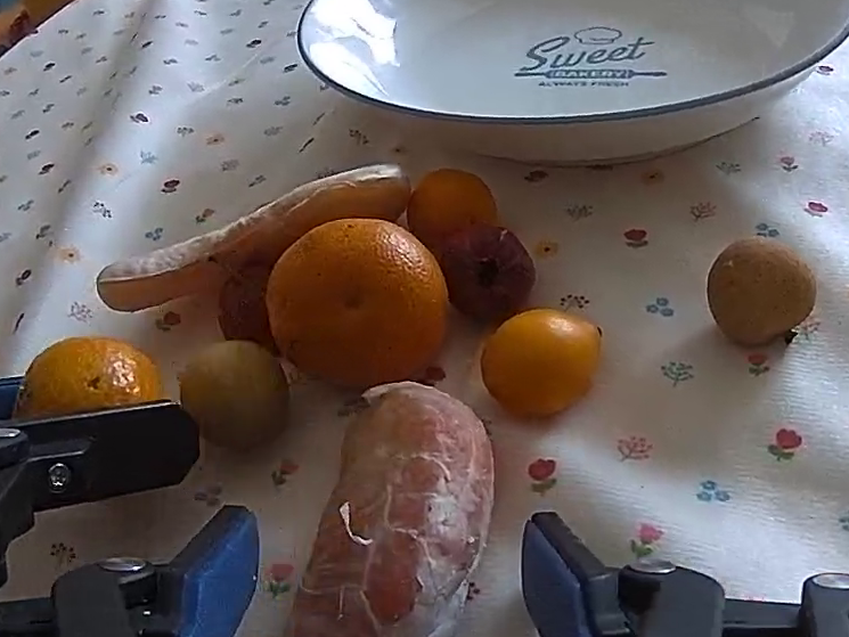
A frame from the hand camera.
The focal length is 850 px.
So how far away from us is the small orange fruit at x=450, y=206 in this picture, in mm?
About 233 millimeters.
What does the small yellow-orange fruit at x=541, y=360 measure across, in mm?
About 28 millimeters, judging by the image.
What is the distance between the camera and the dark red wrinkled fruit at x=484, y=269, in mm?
The depth is 213 millimeters.
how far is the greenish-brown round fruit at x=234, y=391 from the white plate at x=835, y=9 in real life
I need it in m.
Looks like 0.226 meters.
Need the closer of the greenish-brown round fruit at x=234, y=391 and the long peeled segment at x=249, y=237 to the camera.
The greenish-brown round fruit is nearer the lens.
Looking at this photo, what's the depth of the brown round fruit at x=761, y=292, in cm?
That's 18.7 centimeters.
